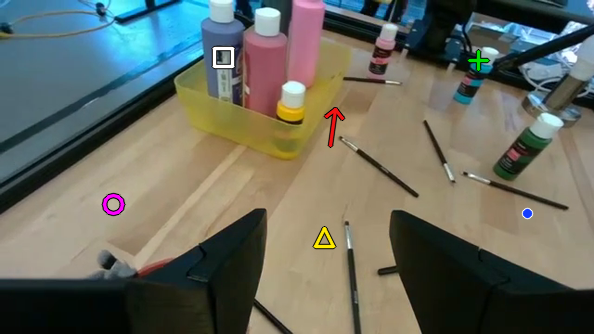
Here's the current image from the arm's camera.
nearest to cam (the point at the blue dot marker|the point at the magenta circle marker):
The point at the magenta circle marker
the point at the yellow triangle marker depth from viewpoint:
331 mm
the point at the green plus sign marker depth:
524 mm
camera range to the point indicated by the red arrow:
505 mm
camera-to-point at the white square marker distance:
358 mm
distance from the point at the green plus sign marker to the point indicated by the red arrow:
271 mm
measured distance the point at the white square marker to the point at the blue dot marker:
440 mm
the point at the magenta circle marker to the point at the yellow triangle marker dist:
233 mm
